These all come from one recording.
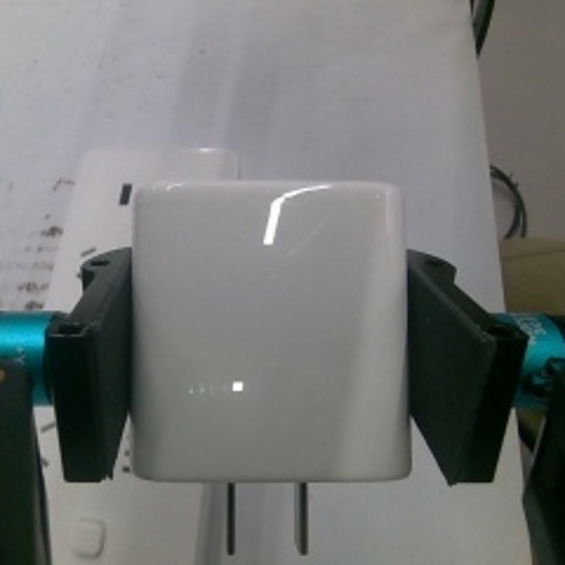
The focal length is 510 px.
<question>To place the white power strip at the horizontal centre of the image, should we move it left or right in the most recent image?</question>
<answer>right</answer>
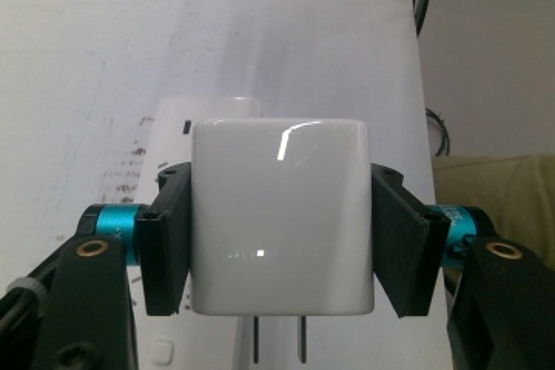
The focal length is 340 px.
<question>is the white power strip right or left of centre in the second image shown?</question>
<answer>left</answer>
